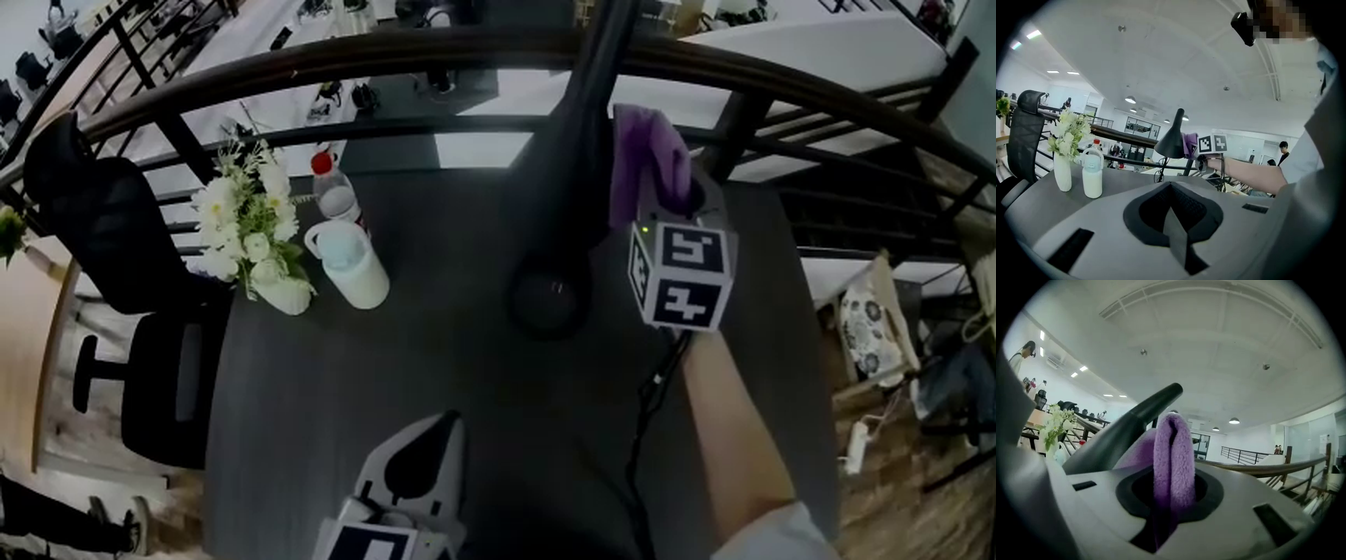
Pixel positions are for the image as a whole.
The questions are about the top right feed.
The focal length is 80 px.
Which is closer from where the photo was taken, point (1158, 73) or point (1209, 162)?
point (1209, 162)

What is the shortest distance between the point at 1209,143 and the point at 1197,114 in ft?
16.648

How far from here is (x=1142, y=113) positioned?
6.032m

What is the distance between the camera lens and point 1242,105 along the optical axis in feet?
8.765

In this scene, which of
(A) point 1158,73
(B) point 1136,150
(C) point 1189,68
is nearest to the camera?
(C) point 1189,68

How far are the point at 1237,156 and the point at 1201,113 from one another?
10.513 ft

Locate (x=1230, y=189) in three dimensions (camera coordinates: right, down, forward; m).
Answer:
(0.776, 0.654, 0.856)

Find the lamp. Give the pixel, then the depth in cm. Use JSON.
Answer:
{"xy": [1172, 143], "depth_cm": 34.9}

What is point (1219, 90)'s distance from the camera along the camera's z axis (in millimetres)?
2796

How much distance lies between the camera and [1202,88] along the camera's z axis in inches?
118.61

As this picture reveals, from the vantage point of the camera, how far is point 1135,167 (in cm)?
538.8

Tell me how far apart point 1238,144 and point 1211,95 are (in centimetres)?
306.1

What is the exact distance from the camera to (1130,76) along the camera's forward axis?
108.47 inches

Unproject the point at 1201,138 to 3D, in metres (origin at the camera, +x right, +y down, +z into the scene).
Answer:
(0.105, -0.005, 0.280)

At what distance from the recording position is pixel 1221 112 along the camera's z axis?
3.454m

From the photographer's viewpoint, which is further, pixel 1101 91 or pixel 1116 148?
pixel 1116 148

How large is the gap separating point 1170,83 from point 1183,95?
3.265 ft

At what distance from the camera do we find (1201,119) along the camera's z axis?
4.602 meters
